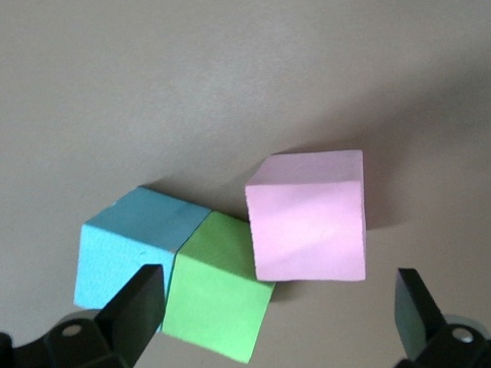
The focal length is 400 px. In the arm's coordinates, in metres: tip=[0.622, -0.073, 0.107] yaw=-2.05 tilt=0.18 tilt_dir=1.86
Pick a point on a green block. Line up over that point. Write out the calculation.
Green block: pixel (216, 287)
Spot straight below the gripper: (299, 230)
Offset right in the picture ≈ -0.052 m
Offset up in the picture ≈ -0.039 m
Picture right, in the arm's axes = (cos(yaw), sin(yaw)) = (cos(-2.05), sin(-2.05)) = (-0.461, -0.887)
Picture up, in the arm's axes = (-sin(yaw), cos(yaw)) = (0.887, -0.461)
Move = offset right × picture right + offset up × picture up = -0.052 × (-0.461, -0.887) + (-0.039) × (0.887, -0.461) = (-0.011, 0.064) m
Goal = tip + move = (0.622, -0.073) + (-0.011, 0.064) = (0.611, -0.009) m
Length of the move = √((-0.011)² + 0.064²) = 0.065 m
Lined up before moving (within 0.02 m)? 0.065 ≥ 0.02, so no
